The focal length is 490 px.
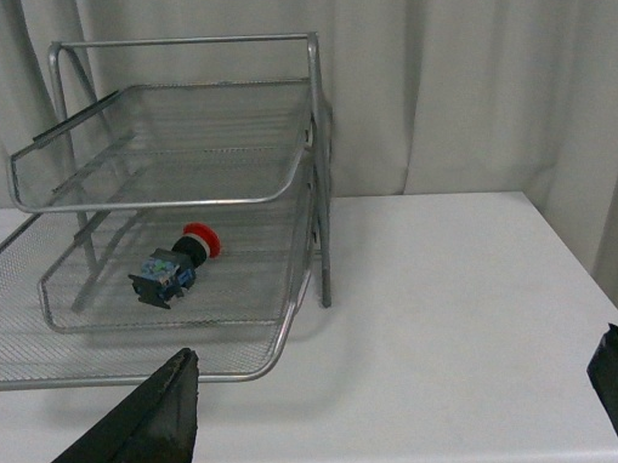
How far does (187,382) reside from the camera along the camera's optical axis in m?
0.095

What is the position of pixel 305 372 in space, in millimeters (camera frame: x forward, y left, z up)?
(449, 3, -132)

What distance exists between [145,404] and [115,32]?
668 mm

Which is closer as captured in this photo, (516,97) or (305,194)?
(305,194)

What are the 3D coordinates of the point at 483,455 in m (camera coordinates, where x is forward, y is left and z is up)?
(0.361, -0.135, -0.174)

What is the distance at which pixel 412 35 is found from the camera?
0.635 metres

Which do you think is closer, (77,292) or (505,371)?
(505,371)

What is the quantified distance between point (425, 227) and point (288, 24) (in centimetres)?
32.4

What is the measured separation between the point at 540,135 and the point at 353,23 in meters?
0.319

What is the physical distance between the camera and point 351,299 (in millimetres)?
538

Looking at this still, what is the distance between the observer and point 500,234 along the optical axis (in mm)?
640

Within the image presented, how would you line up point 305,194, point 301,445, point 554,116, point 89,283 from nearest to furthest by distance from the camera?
point 301,445, point 305,194, point 89,283, point 554,116

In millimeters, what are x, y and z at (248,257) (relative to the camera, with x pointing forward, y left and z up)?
(617, 76, -33)

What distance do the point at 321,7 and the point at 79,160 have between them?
34.8cm

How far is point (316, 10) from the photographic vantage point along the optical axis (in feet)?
2.042

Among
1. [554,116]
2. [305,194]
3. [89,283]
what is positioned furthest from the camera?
[554,116]

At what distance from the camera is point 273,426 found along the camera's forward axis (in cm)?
40.1

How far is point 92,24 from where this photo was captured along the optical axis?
0.622 metres

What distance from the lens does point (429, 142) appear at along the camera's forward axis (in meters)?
0.698

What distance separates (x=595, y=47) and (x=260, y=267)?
511mm

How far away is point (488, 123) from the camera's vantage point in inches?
26.97

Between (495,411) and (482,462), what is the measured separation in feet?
0.173

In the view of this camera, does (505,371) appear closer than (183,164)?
Yes
